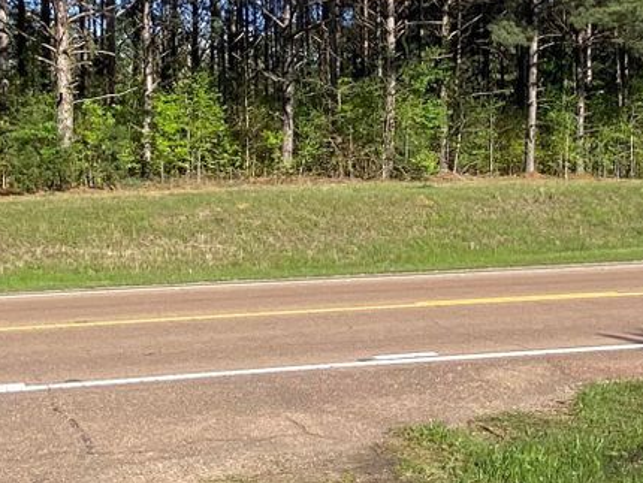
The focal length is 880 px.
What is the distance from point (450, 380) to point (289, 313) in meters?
4.00

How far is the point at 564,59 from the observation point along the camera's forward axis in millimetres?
39902

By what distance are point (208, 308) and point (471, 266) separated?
22.2 feet

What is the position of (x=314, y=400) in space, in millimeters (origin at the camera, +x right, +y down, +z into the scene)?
(-54, 1206, 6888)

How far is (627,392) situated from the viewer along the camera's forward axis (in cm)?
692

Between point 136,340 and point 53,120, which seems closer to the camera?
point 136,340

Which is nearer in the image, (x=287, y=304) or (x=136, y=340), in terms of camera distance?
(x=136, y=340)

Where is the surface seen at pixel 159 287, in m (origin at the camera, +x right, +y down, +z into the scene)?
(-2.69, 0.74, 14.59)

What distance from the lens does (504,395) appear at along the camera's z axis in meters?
7.02

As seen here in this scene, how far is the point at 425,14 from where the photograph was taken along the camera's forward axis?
124 feet

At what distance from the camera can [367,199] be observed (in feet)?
70.7

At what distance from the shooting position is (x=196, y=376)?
767cm

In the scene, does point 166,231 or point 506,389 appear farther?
point 166,231

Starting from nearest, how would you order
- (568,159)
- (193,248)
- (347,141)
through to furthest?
(193,248) → (347,141) → (568,159)

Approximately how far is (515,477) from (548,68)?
38496 mm

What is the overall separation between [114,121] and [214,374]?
1754 cm

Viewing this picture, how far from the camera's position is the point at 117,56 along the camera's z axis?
91.0ft

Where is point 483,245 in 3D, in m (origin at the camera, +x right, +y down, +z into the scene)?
(3.67, 0.07, 20.02)

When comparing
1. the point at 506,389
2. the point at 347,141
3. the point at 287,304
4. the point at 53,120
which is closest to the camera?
the point at 506,389

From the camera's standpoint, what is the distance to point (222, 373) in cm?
778

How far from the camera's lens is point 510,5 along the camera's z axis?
103 feet

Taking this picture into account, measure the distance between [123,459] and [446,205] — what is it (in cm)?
1707

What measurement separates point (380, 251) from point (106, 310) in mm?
8400
